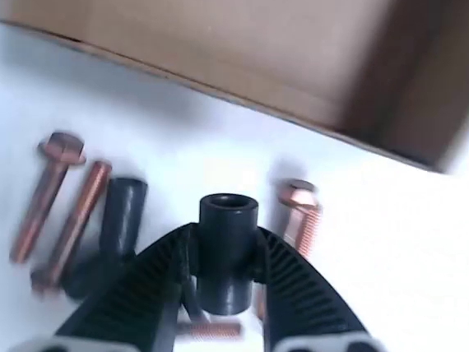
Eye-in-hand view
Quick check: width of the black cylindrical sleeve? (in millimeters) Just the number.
19
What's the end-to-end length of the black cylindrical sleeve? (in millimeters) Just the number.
43
